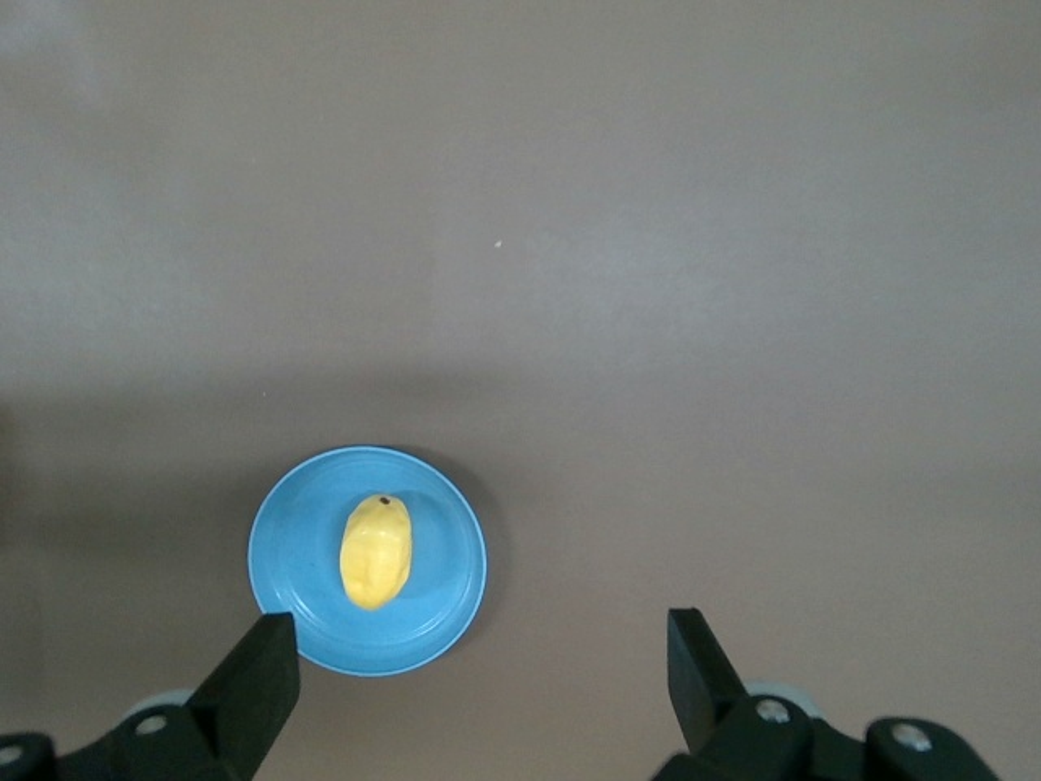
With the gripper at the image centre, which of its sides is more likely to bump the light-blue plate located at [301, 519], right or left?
Left
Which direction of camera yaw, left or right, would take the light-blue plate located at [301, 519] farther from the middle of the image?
Right
